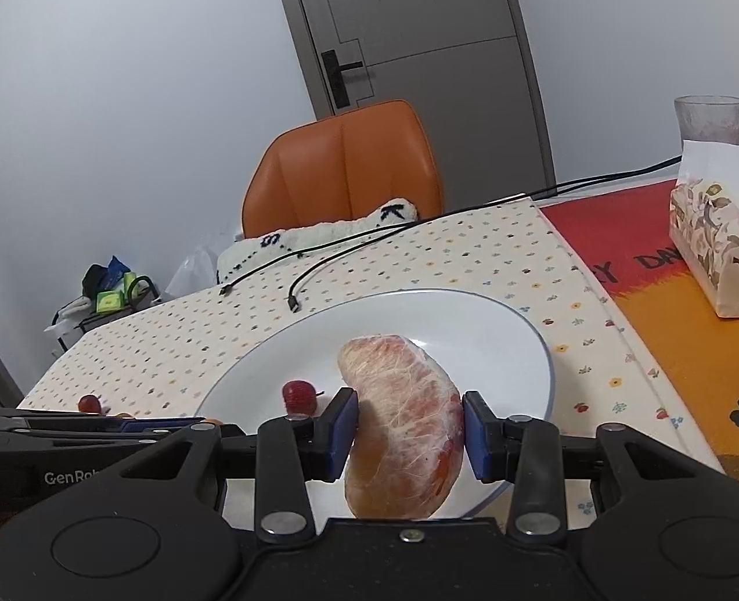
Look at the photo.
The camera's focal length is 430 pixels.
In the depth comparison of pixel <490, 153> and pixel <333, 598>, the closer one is pixel <333, 598>.
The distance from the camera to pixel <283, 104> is 1.60 metres.
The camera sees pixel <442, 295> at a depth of 0.29 metres.
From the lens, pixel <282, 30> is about 1.46 metres away.
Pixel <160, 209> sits 1.80 metres from the camera.
